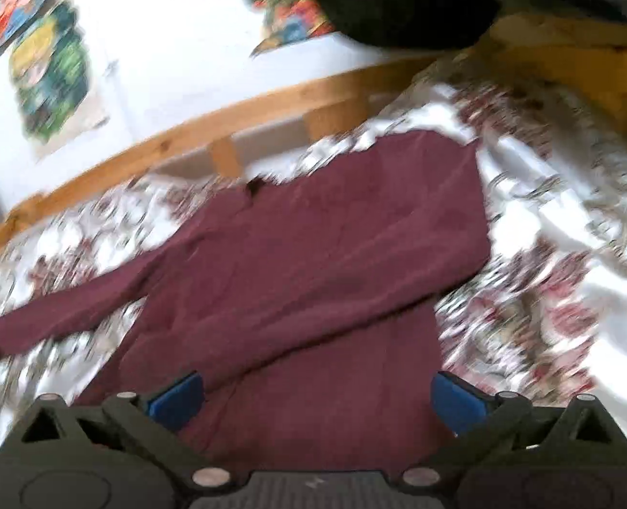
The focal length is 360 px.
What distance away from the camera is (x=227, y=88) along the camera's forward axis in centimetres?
64.7

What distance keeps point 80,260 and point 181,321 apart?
308 mm

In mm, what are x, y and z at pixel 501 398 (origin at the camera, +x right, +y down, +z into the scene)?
(53, 39, 84)

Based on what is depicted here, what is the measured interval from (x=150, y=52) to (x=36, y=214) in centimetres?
45.1

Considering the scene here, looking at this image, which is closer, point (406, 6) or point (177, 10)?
point (406, 6)

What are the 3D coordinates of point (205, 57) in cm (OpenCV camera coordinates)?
(-21.6, -40.2, 61.9)

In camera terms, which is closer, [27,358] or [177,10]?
[27,358]

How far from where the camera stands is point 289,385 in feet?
0.759

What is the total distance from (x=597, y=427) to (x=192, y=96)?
766 mm

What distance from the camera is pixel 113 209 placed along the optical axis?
59.7 cm

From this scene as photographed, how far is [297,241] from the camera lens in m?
0.403

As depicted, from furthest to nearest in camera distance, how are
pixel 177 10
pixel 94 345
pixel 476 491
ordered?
1. pixel 177 10
2. pixel 94 345
3. pixel 476 491

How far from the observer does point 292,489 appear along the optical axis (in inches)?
1.95

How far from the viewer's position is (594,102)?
1.030ft

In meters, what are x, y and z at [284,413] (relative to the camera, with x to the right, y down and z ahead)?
(-0.019, 0.101, 0.211)

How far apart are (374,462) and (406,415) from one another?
0.033 m

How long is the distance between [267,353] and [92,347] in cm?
27.3

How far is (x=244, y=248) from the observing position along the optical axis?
1.397 ft

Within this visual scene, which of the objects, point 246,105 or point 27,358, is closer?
point 27,358

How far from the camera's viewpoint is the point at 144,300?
41.8 cm

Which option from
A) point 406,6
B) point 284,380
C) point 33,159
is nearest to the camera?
point 284,380

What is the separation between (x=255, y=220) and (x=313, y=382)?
0.887 feet

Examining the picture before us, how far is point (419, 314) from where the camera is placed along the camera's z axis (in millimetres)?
254
